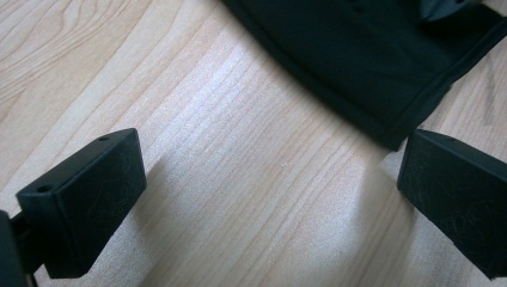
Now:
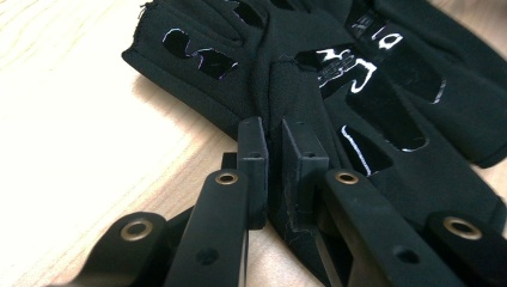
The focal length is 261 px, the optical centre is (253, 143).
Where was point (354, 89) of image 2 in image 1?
out of view
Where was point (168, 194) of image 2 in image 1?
[254, 102]
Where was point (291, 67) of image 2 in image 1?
out of view
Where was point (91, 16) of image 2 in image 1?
out of view
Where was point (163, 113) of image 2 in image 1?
[237, 37]
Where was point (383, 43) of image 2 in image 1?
out of view
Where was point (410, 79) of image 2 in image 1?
out of view
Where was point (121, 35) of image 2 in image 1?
out of view
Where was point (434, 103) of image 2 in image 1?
out of view
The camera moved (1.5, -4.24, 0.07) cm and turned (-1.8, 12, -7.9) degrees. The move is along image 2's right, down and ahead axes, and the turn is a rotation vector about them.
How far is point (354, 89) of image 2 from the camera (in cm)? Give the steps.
Same point in image 1: out of view, so can't triangulate
Depth ≈ 13.3 cm
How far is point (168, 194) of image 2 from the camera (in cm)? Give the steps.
Same point in image 1: (254, 102)
Lens distortion: small
Corrected for the turn = (254, 102) rotated by (1.8, -12, 7.9) degrees = (205, 89)
Shift in y = 89 - 194 = -105 px
Pixels from centre = 89 - 143 = -54 px
Depth = (focal length · move down - pixels from centre · move ahead) / shift = (261 · (-4.24) - (-54) · 0.07) / (-105) = (-1106.64 - (-3.78)) / (-105) = -1102.86 / (-105) = 10.5 cm
